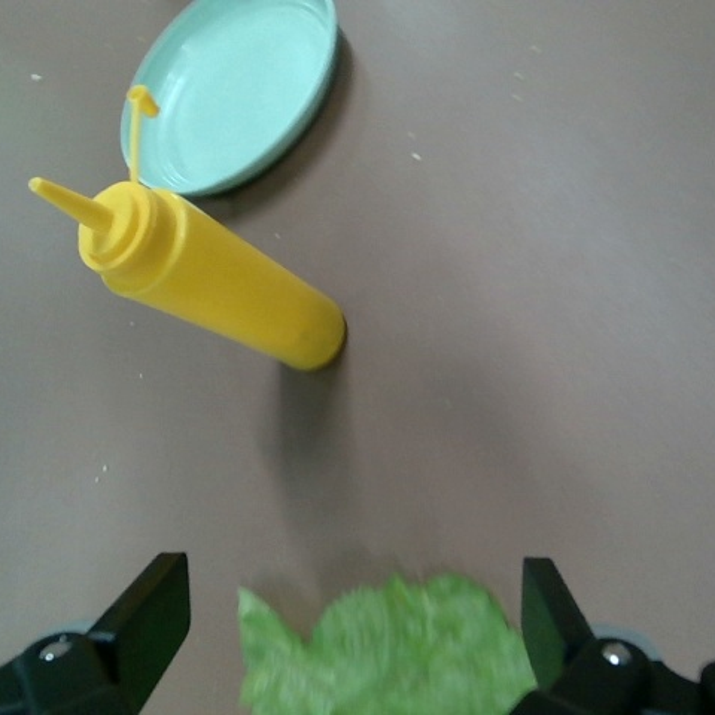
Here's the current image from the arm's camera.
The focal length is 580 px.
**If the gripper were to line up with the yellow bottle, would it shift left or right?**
left

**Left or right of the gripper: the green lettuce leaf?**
right

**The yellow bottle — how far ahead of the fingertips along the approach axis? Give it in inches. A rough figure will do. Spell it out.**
three inches

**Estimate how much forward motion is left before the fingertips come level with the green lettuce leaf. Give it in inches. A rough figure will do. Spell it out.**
four inches

